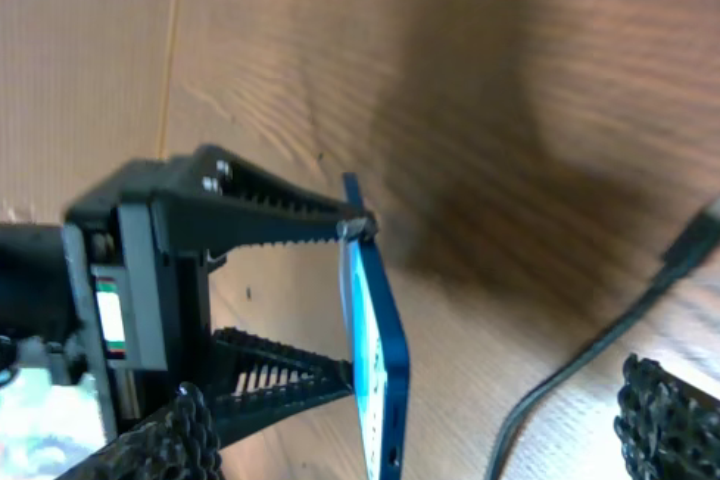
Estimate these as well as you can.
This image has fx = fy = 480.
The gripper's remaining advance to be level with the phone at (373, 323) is 5 centimetres.
